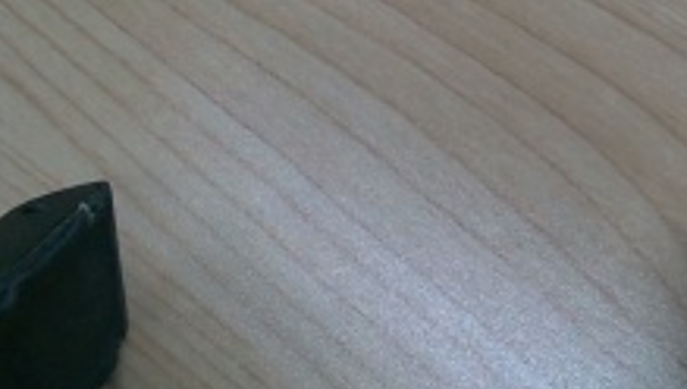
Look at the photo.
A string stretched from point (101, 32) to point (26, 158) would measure 27 mm.
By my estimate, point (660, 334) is 97 mm from the camera.
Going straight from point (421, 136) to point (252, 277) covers 36 mm.
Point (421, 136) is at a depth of 112 mm.
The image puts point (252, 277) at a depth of 103 mm.
